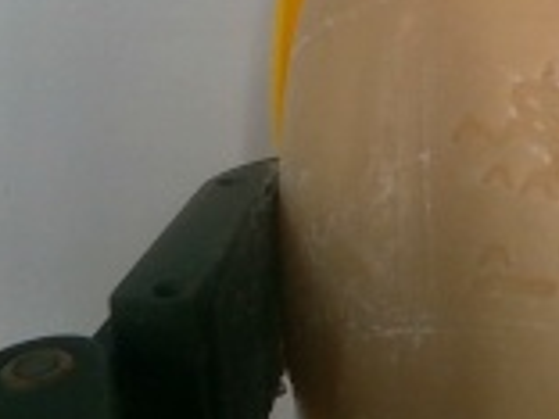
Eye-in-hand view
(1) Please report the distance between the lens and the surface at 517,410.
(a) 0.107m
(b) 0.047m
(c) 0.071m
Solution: c
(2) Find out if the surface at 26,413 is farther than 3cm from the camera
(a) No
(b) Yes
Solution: b
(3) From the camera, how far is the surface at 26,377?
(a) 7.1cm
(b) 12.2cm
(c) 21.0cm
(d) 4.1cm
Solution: a
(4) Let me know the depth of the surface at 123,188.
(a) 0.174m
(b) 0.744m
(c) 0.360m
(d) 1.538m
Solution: a
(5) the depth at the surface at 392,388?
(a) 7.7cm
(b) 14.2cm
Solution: a
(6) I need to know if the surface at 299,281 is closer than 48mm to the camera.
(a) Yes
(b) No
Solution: b
